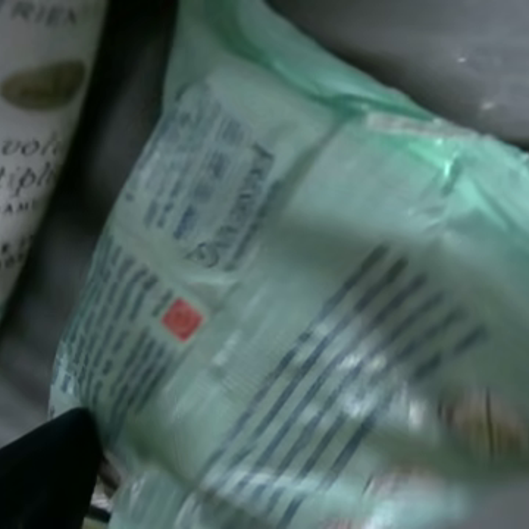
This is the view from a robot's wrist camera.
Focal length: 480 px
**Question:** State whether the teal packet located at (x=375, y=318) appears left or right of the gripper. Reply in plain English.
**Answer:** Aligning the TCP with the teal packet located at (x=375, y=318) requires a shift to the right.

